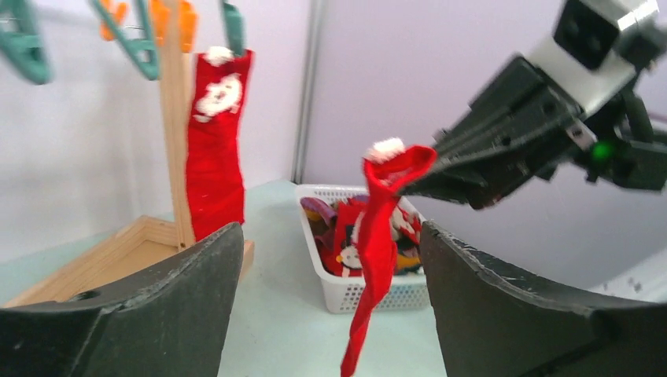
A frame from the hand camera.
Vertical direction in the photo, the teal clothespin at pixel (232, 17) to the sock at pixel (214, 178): down.
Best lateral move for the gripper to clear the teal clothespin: right.
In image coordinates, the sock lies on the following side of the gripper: left.
